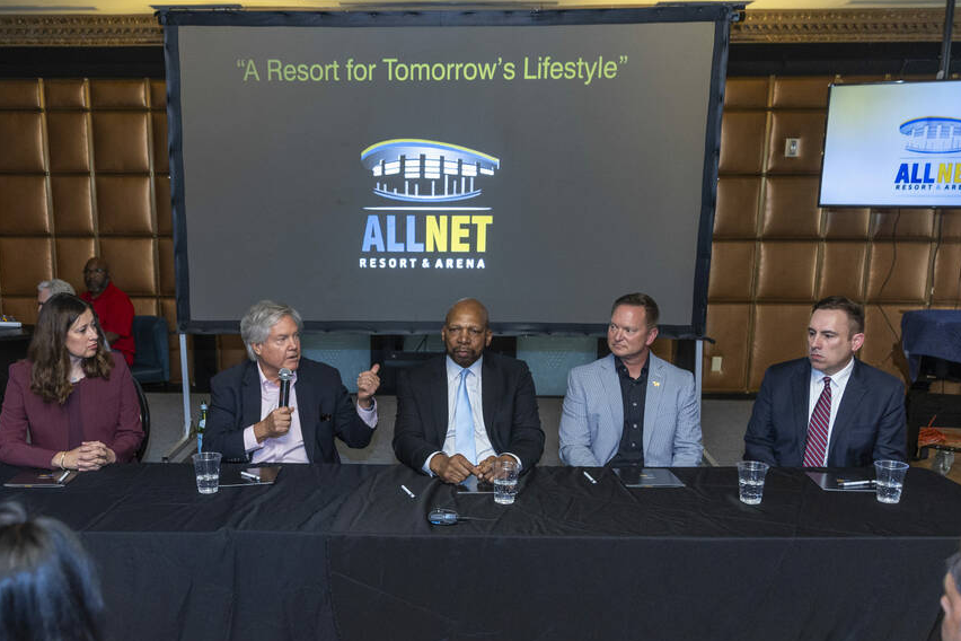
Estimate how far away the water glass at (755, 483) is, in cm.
234.2
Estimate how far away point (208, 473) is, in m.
2.410
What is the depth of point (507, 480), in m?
2.346
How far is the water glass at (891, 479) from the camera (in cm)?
234.8
